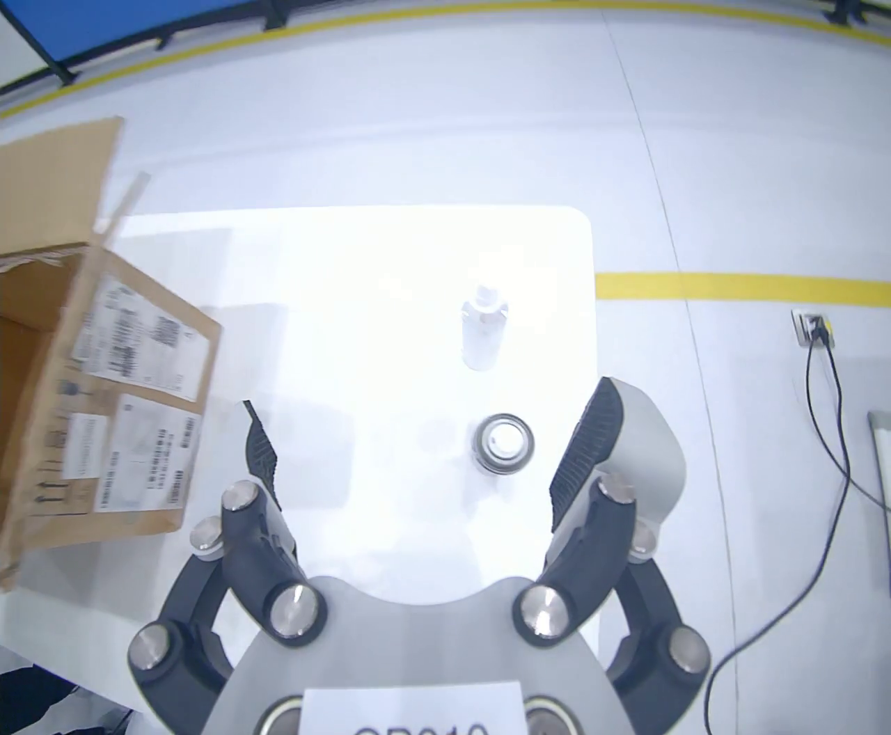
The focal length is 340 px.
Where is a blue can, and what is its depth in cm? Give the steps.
Location: (505, 445)
Edge pixels: (503, 413), (503, 475)
Size in pixels = 475 − 413 = 62 px
Actual size ≈ 4.5 cm
Distance from the camera = focal length × actual size / size in pixels = 340 × 4.5 / 62 = 24.7 cm
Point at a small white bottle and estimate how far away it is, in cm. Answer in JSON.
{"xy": [484, 333], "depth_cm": 28.3}
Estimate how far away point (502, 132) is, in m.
1.240
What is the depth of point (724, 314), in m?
0.952
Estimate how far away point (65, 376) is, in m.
0.230
